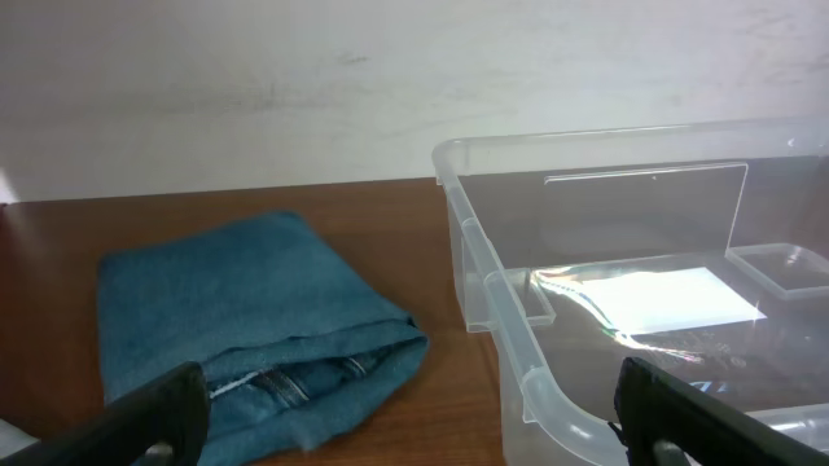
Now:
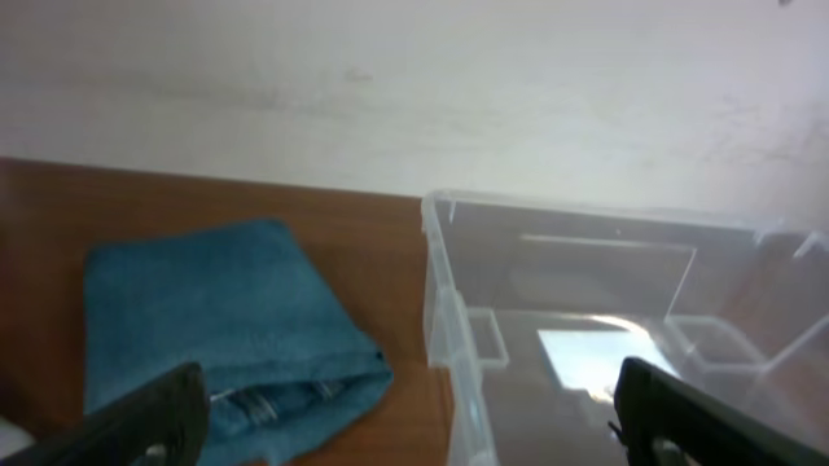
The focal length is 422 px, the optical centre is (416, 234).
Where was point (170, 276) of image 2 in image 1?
[182, 272]
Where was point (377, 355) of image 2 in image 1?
[408, 321]
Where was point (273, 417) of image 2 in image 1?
[303, 398]
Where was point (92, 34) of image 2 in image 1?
[89, 63]
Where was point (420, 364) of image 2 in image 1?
[458, 330]
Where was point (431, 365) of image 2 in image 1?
[471, 330]
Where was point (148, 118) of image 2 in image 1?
[154, 139]
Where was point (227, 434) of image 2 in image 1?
[253, 419]
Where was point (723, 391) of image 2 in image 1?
[812, 317]
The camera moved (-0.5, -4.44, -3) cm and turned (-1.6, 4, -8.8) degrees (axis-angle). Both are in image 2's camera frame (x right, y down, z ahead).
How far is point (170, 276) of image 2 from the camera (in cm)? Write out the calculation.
Same point in image 1: (182, 272)
Lens distortion: small
Corrected for the turn = (182, 272) rotated by (1.6, -4, 8.8) degrees = (140, 222)
Shift in y = 222 - 276 = -54 px
Pixels from centre = 222 - 234 = -12 px
Depth = (focal length · move down - pixels from centre · move ahead) / shift = (422 · (-4.44) - (-12) · (-3)) / (-54) = (-1873.68 - 36) / (-54) = -1909.68 / (-54) = 35.4 cm
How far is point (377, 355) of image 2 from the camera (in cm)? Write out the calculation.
Same point in image 1: (408, 321)
Lens distortion: small
Corrected for the turn = (408, 321) rotated by (1.6, -4, 8.8) degrees = (366, 305)
Shift in y = 305 - 355 = -50 px
Pixels from centre = 305 - 234 = 71 px
Depth = (focal length · move down - pixels from centre · move ahead) / shift = (422 · (-4.44) - 71 · (-3)) / (-50) = (-1873.68 - (-213)) / (-50) = -1660.68 / (-50) = 33.2 cm
